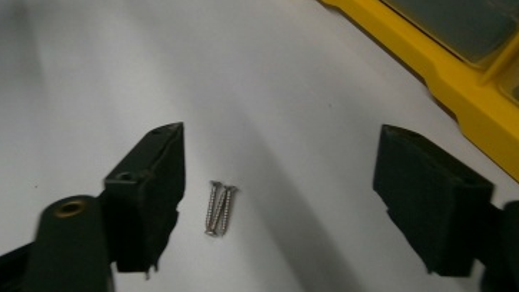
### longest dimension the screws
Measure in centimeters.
approximately 2.6 cm

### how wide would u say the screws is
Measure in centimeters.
approximately 1.2 cm

